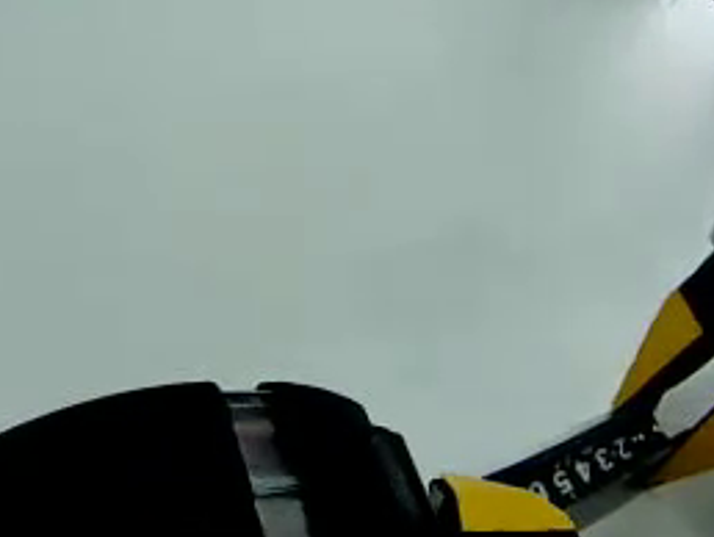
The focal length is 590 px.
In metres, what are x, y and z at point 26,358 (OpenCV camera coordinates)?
(-0.101, 0.030, 0.161)

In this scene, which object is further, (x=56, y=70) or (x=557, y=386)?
(x=56, y=70)

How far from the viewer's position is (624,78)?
50.7cm

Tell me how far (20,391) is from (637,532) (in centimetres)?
21.2

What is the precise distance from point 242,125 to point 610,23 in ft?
1.98

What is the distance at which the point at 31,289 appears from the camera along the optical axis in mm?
179

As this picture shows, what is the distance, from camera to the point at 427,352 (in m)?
0.21

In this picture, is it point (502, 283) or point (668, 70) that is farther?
point (668, 70)

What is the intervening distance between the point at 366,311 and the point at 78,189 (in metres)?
0.13

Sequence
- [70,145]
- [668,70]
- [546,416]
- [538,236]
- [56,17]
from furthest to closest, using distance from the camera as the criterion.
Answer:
[668,70], [56,17], [538,236], [70,145], [546,416]

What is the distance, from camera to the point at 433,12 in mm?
484

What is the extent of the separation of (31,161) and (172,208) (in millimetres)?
69

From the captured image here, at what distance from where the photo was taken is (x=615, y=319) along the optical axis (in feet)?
0.82

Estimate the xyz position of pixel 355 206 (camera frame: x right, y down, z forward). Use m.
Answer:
(0.000, -0.027, 0.257)

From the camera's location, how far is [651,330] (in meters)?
0.19

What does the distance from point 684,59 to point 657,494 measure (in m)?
0.68

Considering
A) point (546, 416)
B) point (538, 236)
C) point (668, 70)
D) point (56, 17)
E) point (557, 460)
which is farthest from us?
point (668, 70)

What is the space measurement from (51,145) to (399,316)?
17.0 cm

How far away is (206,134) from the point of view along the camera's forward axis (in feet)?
0.88

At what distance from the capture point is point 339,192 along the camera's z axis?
26.2 cm

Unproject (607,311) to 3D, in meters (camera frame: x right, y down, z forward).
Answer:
(0.117, 0.021, 0.254)

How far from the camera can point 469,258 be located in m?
0.25

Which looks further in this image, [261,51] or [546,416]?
[261,51]
